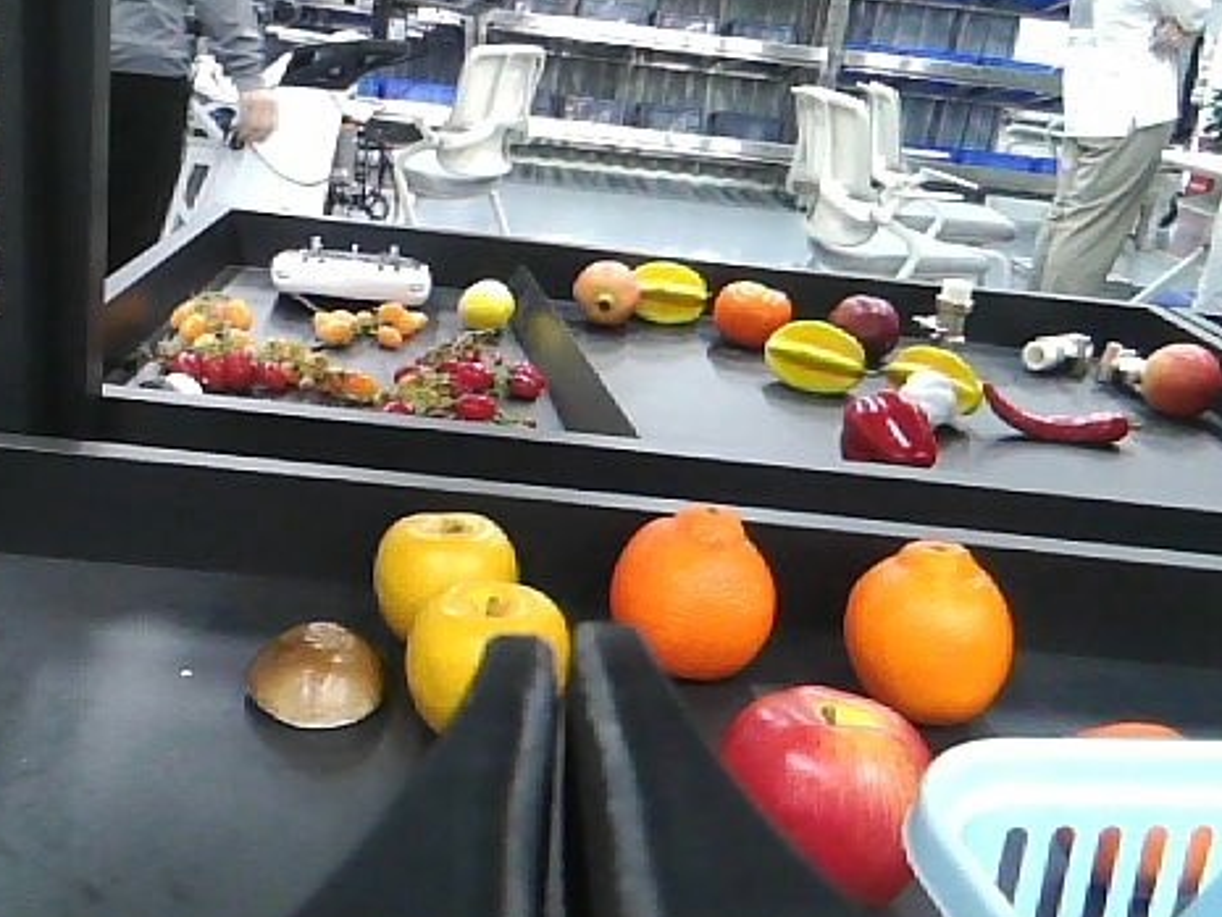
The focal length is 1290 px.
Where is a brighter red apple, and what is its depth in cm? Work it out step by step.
Pixel: (1181, 374)
Edge pixels: (1182, 345), (1182, 416)
Size in the image = 416 - 345 = 71 px
True size ≈ 7.1 cm
Depth = focal length * true size / size in the image = 1290 * 7.1 / 71 = 129.0 cm
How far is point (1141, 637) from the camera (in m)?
0.808
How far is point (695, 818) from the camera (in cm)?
8.3
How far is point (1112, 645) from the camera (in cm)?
80.8
